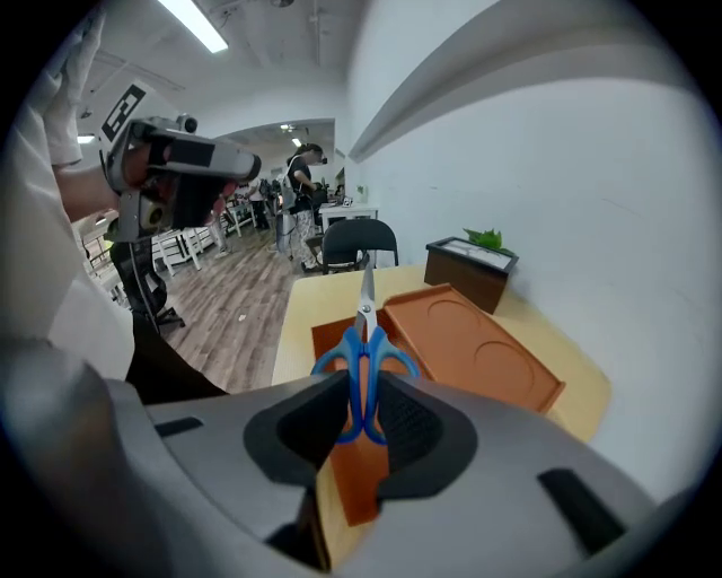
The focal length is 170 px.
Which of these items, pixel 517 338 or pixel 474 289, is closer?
pixel 517 338

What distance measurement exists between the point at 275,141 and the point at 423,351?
6128mm

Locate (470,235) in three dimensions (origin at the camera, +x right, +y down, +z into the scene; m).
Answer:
(0.397, -0.198, 0.553)

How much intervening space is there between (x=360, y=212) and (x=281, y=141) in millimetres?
4519

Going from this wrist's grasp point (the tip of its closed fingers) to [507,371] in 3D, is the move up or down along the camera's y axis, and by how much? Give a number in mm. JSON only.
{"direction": "down", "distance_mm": 48}

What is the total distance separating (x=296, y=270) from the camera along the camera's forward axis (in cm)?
227.9

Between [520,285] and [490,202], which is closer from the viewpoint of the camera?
[520,285]

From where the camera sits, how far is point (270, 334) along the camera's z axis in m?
1.28

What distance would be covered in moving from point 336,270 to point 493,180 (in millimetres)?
1235

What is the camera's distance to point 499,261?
33.7 cm

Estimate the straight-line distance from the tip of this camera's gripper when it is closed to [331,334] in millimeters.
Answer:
175

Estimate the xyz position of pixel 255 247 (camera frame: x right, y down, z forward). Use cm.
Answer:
(-232.7, -89.3, 328.4)

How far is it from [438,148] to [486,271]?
70.7cm

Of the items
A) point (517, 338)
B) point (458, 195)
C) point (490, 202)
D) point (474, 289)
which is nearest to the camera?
point (517, 338)

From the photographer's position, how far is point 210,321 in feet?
4.53

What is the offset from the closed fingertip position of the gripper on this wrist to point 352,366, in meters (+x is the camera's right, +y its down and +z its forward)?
(-0.001, 0.003, 0.011)

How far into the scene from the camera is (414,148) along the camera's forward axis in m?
0.83

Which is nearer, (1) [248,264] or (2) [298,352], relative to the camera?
(2) [298,352]

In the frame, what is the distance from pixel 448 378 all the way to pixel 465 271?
0.28 meters

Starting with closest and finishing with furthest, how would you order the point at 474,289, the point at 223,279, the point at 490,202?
the point at 474,289 < the point at 490,202 < the point at 223,279

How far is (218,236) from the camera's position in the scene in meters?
2.98

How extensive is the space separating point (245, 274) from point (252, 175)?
8.775 feet

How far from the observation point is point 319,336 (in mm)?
269

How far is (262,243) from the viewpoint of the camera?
355.8 centimetres

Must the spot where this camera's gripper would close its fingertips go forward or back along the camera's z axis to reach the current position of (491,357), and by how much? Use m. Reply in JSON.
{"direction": "forward", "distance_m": 0.074}

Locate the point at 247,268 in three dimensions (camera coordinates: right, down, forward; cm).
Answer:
(-184.9, -33.6, 241.9)

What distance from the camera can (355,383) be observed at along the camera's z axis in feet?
0.36
